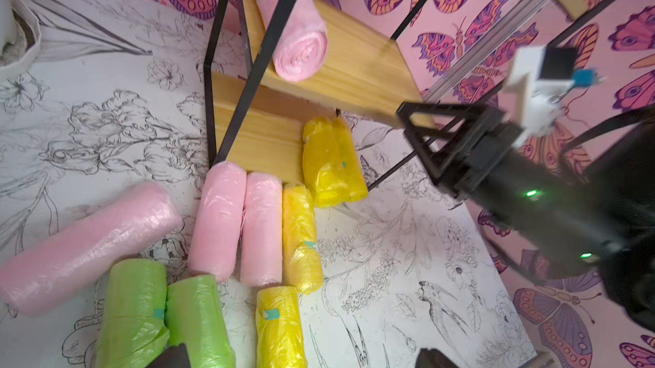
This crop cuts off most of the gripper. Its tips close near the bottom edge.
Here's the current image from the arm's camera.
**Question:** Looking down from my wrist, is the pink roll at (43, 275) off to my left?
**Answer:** yes

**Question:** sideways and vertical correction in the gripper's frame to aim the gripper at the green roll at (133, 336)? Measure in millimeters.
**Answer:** Move 141 millimeters left and 92 millimeters down.

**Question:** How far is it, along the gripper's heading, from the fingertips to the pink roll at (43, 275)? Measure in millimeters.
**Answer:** About 103 millimeters, forward only.

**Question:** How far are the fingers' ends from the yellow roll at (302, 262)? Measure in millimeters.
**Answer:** Approximately 237 millimeters.

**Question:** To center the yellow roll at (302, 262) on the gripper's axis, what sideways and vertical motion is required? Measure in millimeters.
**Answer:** Move 3 millimeters left and 112 millimeters down.

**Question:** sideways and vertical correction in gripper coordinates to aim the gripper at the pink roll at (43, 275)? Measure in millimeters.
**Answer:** The gripper should go 210 millimeters left and 46 millimeters down.

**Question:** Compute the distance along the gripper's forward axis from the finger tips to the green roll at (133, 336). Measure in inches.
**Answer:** 3.4 inches more.

